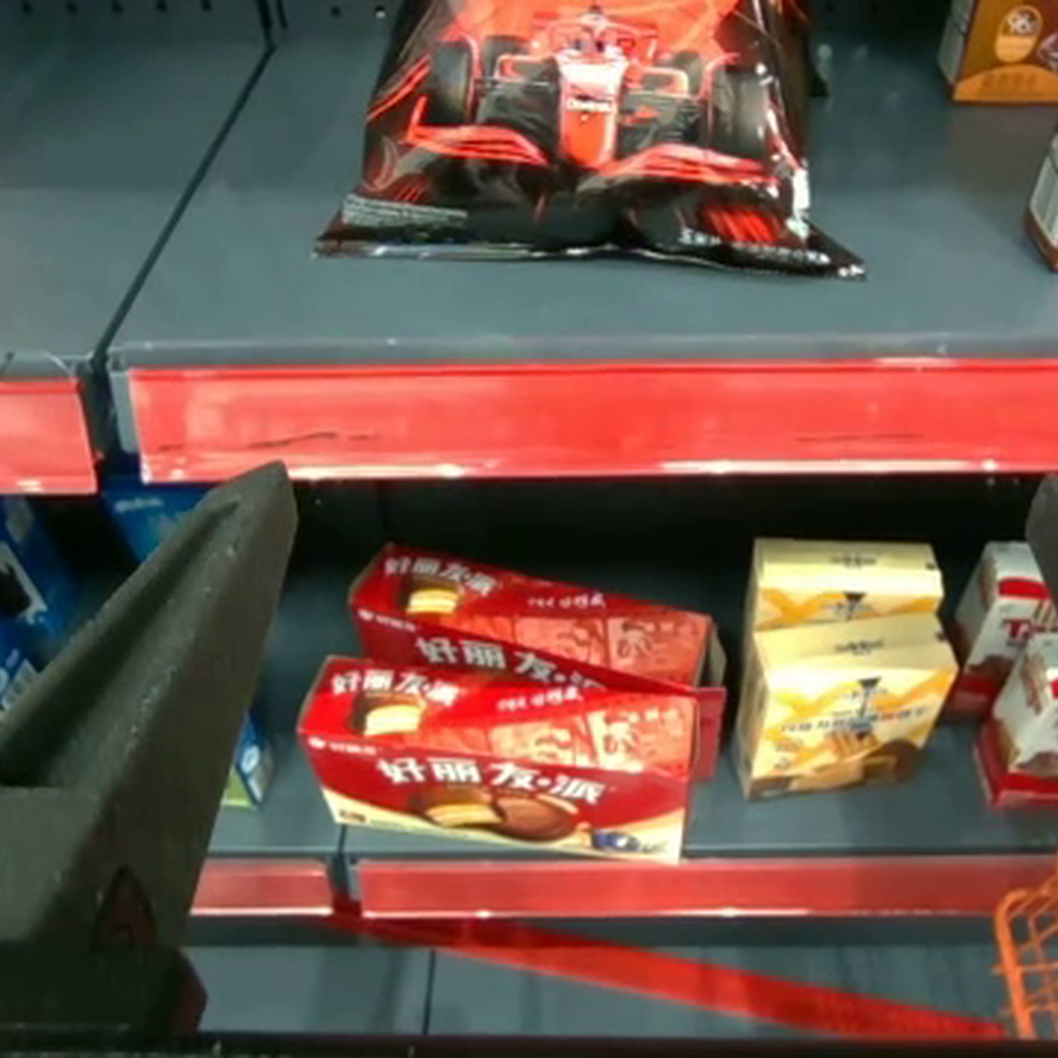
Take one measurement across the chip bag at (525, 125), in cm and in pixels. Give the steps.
Physical size ≈ 16.7 cm
Endpoints: (368, 119), (805, 138)
Size in the image = √((805 - 368)² + (138 - 119)²) = 437 px
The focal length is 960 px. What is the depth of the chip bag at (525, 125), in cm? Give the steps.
Depth = focal length · physical size / size in the image = 960 · 16.7 / 437 = 36.7 cm
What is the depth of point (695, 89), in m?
0.337
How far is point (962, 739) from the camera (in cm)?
73.5
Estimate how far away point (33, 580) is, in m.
0.680
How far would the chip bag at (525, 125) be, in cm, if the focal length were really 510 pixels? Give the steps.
Depth = focal length · physical size / size in the image = 510 · 16.7 / 437 = 19.5 cm
